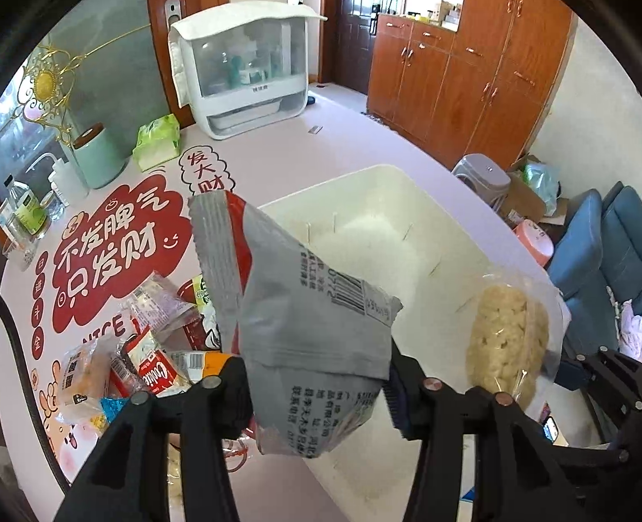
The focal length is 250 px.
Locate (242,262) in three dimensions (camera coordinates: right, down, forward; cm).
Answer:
(-2.5, 0.0, 7.7)

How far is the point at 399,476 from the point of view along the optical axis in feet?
0.57

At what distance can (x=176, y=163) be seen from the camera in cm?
43.0

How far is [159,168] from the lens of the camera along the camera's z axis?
0.42 m

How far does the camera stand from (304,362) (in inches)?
2.50

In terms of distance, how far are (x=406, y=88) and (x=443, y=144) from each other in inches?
20.79

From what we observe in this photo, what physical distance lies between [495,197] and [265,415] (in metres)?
1.38

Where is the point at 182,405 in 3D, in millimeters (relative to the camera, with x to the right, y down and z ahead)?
(-44, 45, 62)

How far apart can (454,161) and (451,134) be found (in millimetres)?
204

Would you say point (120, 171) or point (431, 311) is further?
point (120, 171)

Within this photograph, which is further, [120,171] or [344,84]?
[344,84]

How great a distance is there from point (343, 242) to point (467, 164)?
1.12 m

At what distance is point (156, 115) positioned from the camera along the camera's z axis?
0.48m

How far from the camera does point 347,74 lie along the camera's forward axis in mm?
2425

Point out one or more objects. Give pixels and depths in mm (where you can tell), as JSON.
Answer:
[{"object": "white bin", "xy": [361, 174], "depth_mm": 279}, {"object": "mint canister", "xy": [96, 157]}, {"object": "white covered cabinet", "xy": [242, 71], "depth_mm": 378}, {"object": "green tissue pack", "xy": [158, 141], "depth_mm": 393}]

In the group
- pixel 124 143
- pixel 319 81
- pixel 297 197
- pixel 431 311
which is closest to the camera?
pixel 297 197

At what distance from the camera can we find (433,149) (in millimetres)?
1669

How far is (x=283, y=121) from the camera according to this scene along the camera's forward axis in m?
0.52
